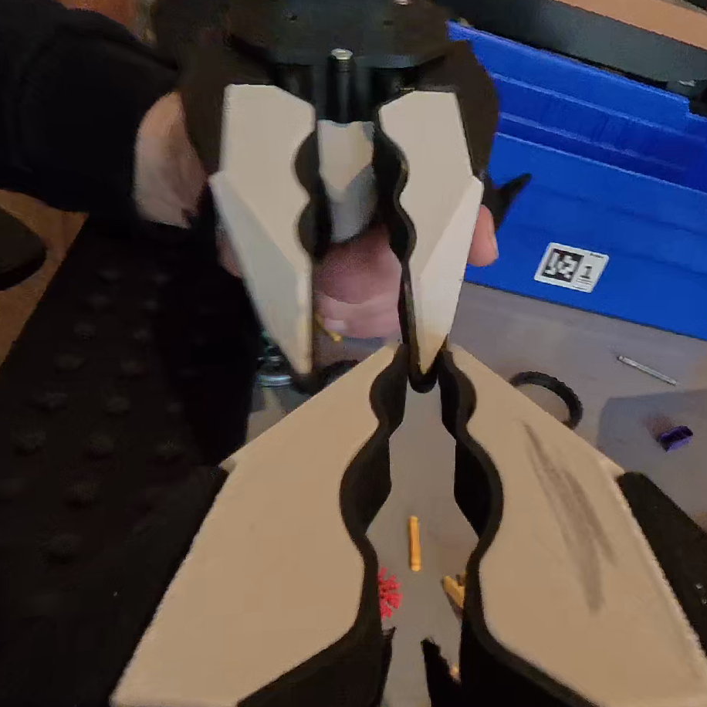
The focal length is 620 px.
The yellow rod located at [414, 542] is how far from the camera, in centimeters?
Answer: 25 cm
Report the depth value at the blue bin located at [651, 190]. Measure in centimeters.
Answer: 35 cm
Identify whichever of the spot at [297, 505] and the spot at [73, 440] lies farther from the camera.
Answer: the spot at [73, 440]
How far from the camera would you say the spot at [50, 5] is, in centimeters?
Answer: 34 cm
Given the spot at [613, 49] and the spot at [238, 180], return the one farther from the camera.
Answer: the spot at [613, 49]
